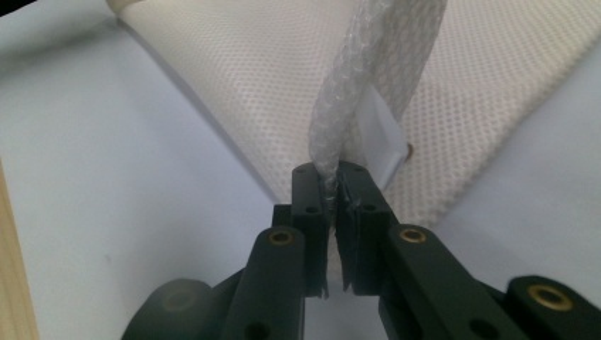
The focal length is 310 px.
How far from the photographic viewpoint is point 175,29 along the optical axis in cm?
22.4

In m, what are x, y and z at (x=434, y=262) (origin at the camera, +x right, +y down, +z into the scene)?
(0.026, 0.018, 0.060)

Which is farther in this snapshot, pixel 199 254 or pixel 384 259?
pixel 199 254

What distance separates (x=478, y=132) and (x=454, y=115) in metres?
0.017

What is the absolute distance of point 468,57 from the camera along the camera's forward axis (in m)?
0.184

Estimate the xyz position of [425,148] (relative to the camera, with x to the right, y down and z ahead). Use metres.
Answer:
(0.060, -0.010, 0.146)

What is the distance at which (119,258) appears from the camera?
0.150 metres

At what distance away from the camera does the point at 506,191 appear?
14.0 centimetres

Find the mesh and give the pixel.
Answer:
(355, 121)

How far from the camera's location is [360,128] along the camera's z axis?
0.107 meters

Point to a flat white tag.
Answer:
(386, 139)

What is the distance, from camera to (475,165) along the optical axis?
0.133 m

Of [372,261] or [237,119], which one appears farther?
[237,119]

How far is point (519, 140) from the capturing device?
15.1 cm

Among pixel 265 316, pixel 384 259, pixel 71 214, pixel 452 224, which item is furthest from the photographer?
pixel 71 214

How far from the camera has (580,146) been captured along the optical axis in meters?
0.148

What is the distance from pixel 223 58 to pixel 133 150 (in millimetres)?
81

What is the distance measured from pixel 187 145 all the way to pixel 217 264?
0.081 metres

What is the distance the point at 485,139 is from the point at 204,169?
0.147m
